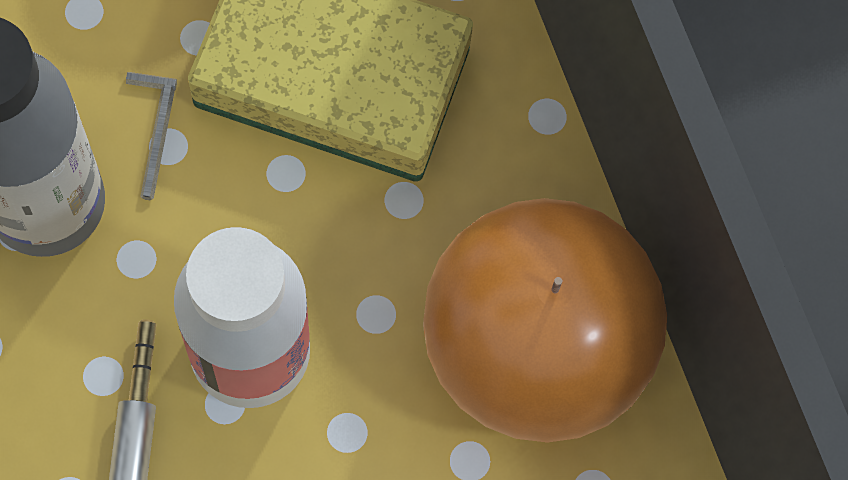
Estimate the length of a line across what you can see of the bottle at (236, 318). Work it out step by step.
True span ~ 4.1 cm
Endpoints: (181, 335), (306, 299)
Span in the image = sqrt((306 - 181)**2 + (335 - 299)**2) = 130 px
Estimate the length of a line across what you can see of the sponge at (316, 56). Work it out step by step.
True span ~ 9.0 cm
Endpoints: (211, 21), (449, 102)
Span in the image = sqrt((449 - 211)**2 + (102 - 21)**2) = 251 px
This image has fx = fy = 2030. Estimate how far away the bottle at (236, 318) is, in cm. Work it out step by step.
Distance from the camera = focal length * true span / span in the image = 2030 * 4.1 / 130 = 64.0 cm
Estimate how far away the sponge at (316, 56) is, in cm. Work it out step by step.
Distance from the camera = focal length * true span / span in the image = 2030 * 9.0 / 251 = 72.8 cm
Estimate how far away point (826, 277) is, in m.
0.725
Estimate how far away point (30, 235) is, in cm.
69.6
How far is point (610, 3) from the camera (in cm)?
65.2
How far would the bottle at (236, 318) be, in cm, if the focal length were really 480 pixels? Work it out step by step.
Distance from the camera = focal length * true span / span in the image = 480 * 4.1 / 130 = 15.1 cm
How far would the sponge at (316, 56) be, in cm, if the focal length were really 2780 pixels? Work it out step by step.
Distance from the camera = focal length * true span / span in the image = 2780 * 9.0 / 251 = 99.7 cm
